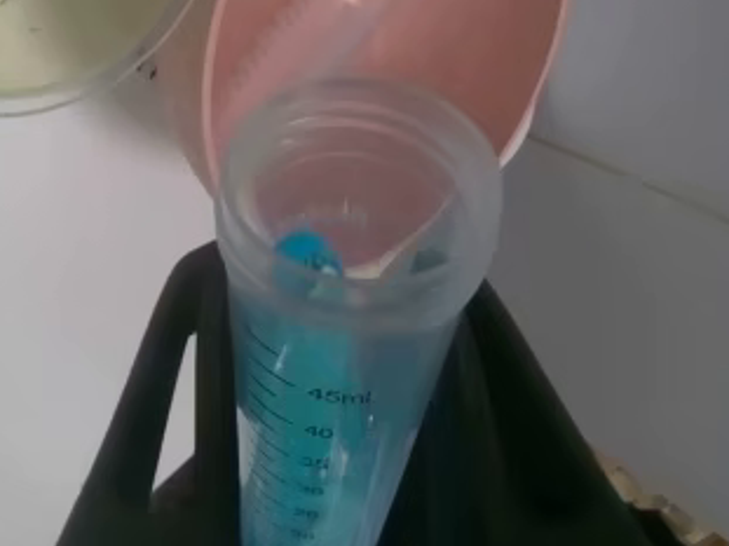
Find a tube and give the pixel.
(336, 415)
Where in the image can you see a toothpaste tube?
Toothpaste tube not found.
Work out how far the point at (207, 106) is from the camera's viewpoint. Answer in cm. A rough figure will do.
19
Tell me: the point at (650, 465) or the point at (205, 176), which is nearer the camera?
point at (205, 176)
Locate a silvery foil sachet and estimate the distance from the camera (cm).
Can't see any silvery foil sachet.
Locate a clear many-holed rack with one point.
Clear many-holed rack not visible.
